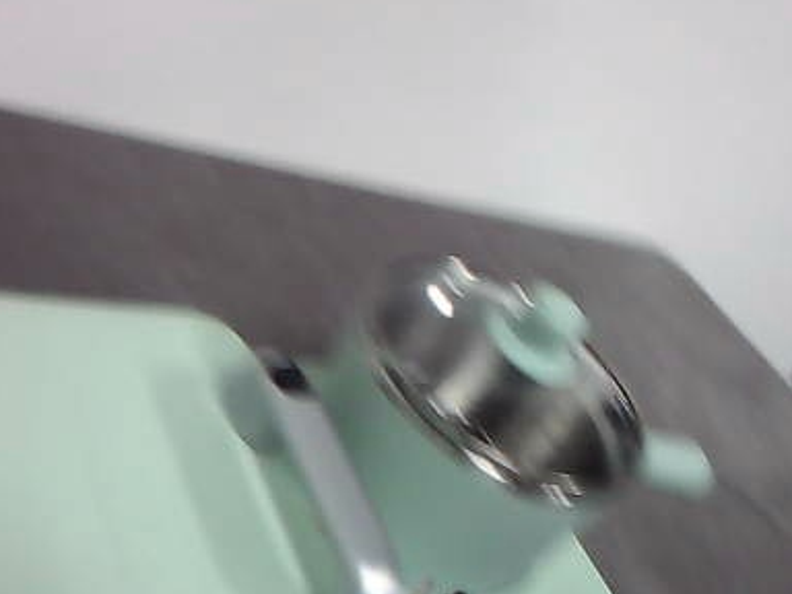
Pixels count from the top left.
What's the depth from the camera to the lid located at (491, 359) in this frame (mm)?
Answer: 438 mm.
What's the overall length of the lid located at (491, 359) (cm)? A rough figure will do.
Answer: Roughly 15 cm at its longest.
